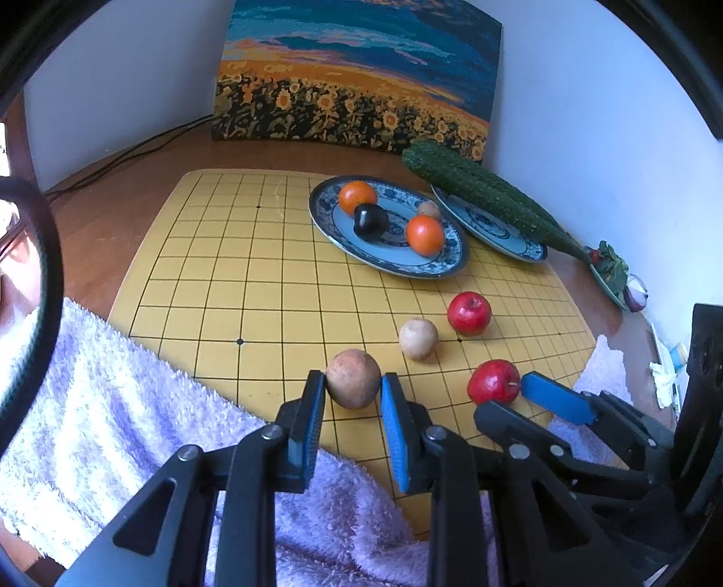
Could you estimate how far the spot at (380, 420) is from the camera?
Approximately 13.4 cm.

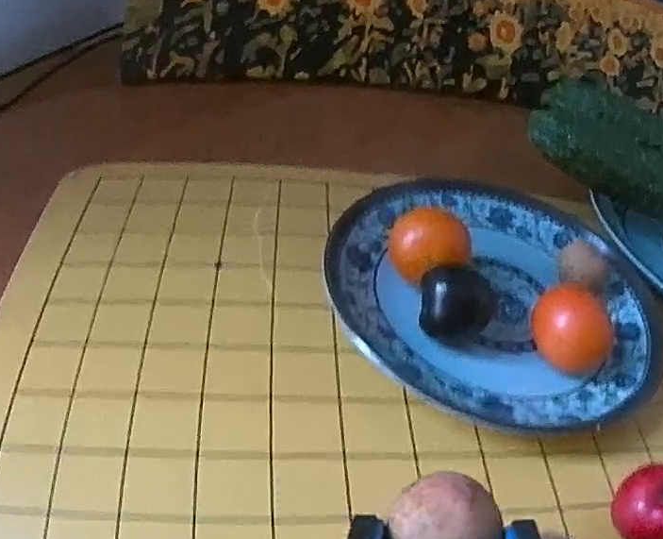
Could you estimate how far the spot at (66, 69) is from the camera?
Approximately 39.6 cm.

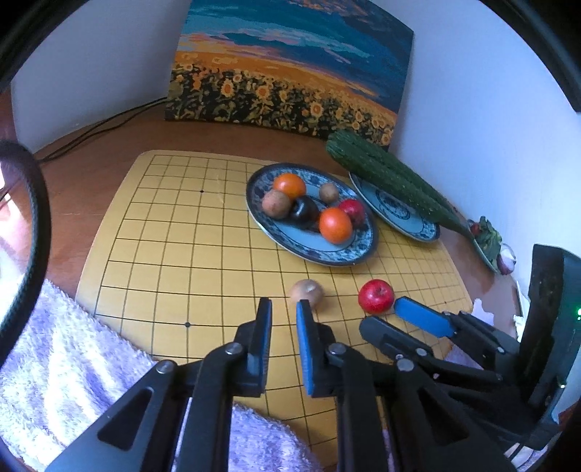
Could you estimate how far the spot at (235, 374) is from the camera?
Approximately 6.6 cm.

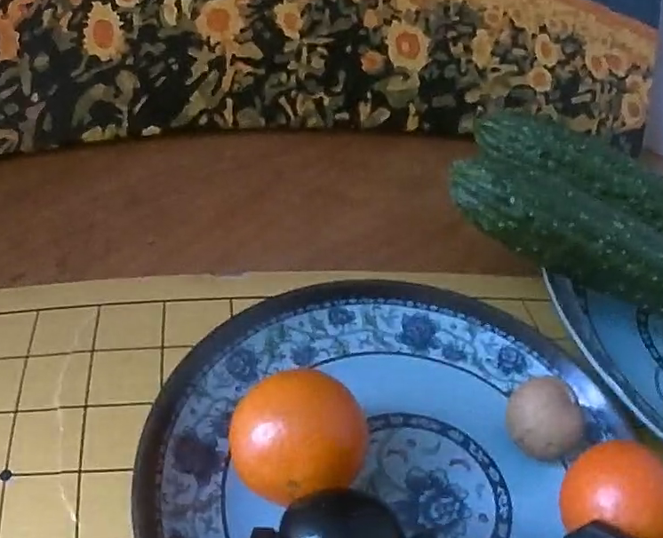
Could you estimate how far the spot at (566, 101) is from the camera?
Approximately 35.6 cm.

